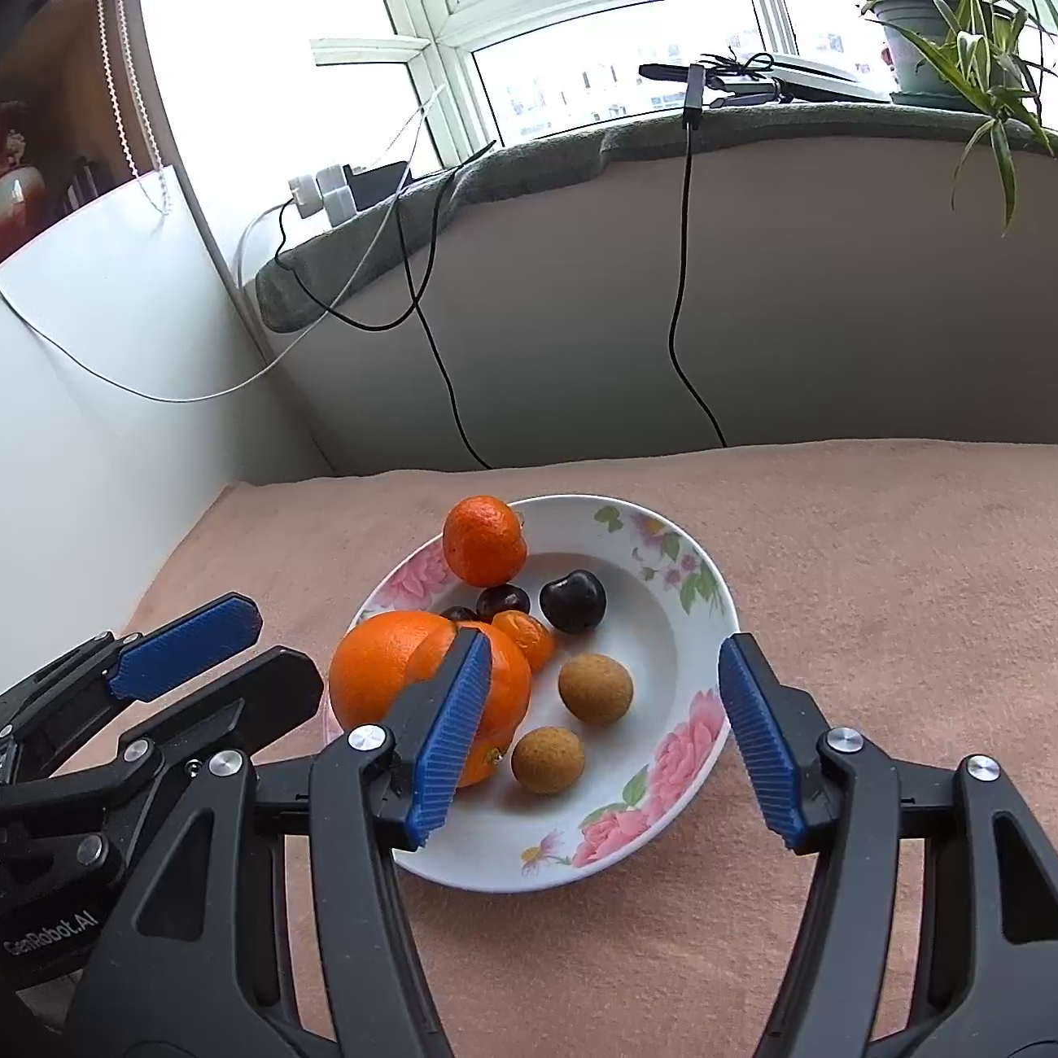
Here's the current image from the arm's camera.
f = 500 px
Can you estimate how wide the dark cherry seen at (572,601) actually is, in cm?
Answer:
2.7
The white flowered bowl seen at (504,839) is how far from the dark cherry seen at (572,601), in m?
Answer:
0.102
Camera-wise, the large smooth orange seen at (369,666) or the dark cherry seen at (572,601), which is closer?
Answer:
large smooth orange
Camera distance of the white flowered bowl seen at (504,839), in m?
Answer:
0.145
